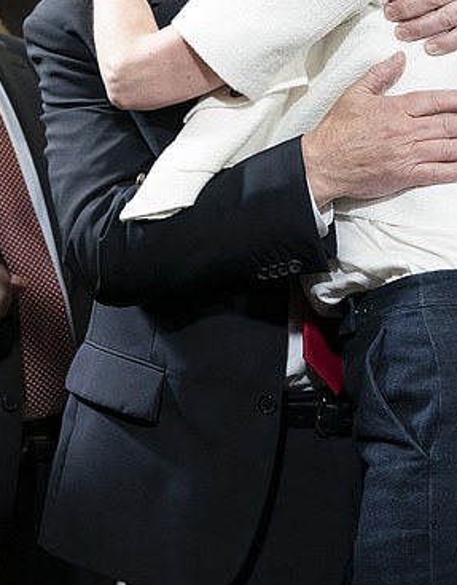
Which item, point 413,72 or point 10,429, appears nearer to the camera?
point 413,72

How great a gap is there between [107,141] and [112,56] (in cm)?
15

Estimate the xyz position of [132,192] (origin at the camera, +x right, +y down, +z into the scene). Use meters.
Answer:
(-0.11, -0.12, 1.88)

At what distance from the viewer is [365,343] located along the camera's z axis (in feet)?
5.88

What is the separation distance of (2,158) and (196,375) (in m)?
0.96

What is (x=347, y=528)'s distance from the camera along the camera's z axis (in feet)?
6.55

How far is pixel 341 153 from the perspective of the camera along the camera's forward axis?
5.74ft

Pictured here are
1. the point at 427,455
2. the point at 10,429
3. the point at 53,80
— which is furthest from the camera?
the point at 10,429

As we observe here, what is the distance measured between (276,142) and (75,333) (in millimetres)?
985

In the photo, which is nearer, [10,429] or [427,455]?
[427,455]

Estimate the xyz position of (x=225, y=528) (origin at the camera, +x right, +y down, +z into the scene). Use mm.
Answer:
(-3, 278, 1894)

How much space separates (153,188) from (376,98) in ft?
0.90

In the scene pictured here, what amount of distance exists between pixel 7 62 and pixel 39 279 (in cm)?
48

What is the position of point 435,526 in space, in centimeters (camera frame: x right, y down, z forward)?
(22, 25, 171)

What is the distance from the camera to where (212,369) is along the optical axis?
190 centimetres

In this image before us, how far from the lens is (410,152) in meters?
1.72

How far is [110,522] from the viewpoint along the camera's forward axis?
6.26ft

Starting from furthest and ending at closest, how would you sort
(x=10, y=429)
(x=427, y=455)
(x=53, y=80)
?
(x=10, y=429)
(x=53, y=80)
(x=427, y=455)

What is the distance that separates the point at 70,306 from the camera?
2.78 meters

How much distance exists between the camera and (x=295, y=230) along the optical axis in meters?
1.76

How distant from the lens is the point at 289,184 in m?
1.77

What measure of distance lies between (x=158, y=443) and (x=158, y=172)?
330 mm
